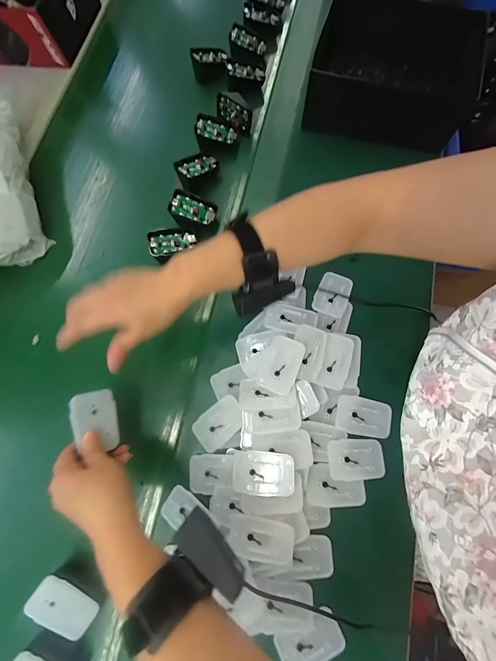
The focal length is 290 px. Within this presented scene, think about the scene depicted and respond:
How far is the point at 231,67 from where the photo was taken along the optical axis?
1.603 feet

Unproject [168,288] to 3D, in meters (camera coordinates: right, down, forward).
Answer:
(-0.078, -0.042, 0.283)

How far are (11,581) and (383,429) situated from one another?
35.07 inches

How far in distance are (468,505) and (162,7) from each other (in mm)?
2083

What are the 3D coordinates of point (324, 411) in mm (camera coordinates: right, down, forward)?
(98, 105, 371)

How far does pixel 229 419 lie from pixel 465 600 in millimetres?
250

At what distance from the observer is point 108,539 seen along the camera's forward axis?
0.774 ft

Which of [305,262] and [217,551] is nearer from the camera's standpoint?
[217,551]

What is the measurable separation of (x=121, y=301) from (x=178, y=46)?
6.511 feet

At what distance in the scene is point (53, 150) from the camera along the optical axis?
0.644m

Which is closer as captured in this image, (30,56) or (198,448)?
(198,448)

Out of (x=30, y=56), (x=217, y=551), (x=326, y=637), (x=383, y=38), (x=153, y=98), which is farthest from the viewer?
(x=153, y=98)

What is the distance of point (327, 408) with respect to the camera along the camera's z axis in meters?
0.371

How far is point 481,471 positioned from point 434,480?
3.3 cm

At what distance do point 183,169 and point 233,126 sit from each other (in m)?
0.130

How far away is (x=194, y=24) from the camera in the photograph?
149.8cm

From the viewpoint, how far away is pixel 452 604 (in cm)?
17.4

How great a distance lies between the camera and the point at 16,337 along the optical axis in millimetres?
549

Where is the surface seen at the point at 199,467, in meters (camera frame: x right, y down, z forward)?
(-0.060, 0.170, 0.356)

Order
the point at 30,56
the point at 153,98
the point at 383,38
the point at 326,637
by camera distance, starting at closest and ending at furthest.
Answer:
the point at 326,637
the point at 383,38
the point at 30,56
the point at 153,98

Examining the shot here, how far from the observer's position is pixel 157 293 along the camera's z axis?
28.5 centimetres

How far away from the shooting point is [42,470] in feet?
2.570
